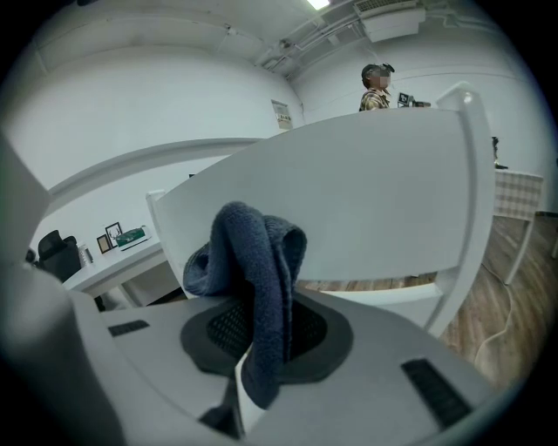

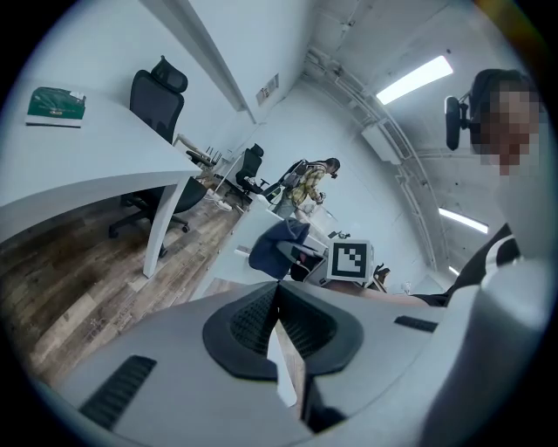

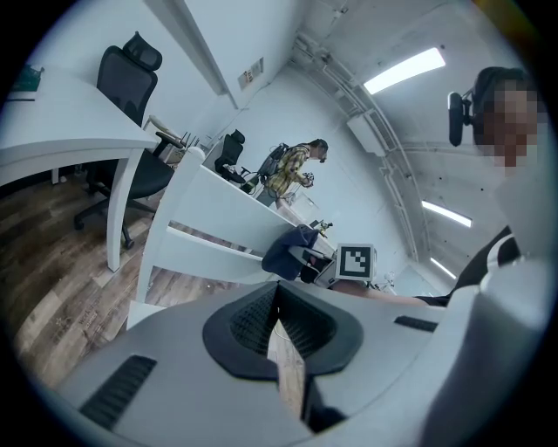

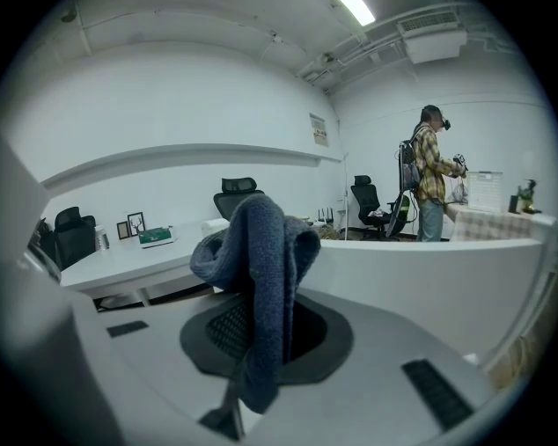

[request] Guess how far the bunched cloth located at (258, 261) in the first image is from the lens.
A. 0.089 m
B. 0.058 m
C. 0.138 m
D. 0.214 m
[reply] B
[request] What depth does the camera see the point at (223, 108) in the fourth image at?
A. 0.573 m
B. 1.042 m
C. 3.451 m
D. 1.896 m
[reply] B
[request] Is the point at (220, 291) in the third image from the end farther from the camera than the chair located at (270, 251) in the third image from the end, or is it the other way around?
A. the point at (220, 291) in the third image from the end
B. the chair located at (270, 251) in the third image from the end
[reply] A
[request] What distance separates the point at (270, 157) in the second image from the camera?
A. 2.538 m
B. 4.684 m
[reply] A
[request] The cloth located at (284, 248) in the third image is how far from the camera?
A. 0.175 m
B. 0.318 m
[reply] B
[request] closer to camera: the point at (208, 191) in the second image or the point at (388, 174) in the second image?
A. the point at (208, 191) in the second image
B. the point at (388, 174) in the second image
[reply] A
